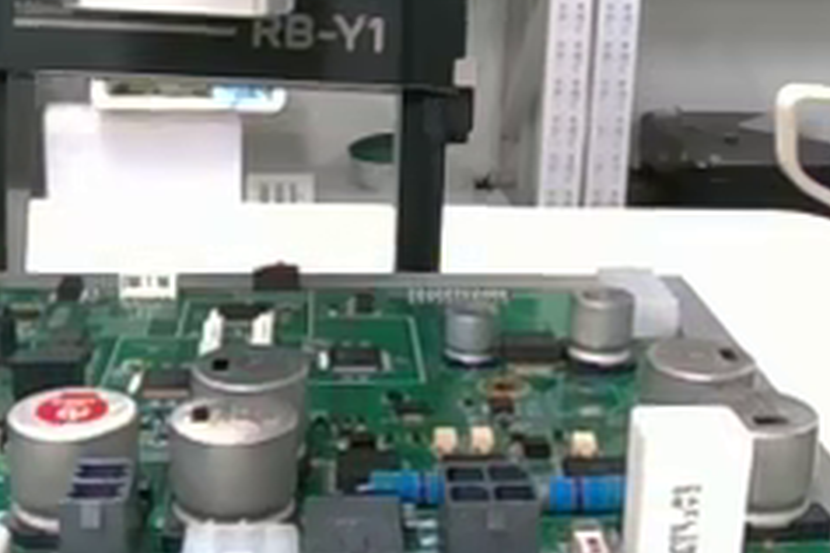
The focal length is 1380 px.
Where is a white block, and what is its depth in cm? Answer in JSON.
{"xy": [688, 491], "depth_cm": 18.7}
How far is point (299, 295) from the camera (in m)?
0.316
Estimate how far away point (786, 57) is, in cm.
299.8
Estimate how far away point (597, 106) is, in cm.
266.3
